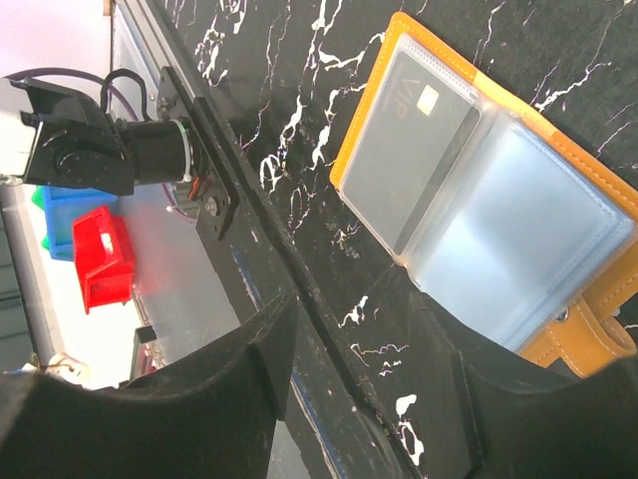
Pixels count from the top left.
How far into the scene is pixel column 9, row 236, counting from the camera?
243 centimeters
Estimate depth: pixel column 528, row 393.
4 centimeters
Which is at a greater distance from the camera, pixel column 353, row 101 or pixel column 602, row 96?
pixel column 353, row 101
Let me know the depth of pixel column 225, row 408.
7 centimeters
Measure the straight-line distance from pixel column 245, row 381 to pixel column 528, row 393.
5 centimeters
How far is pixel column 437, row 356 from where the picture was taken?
9 centimeters
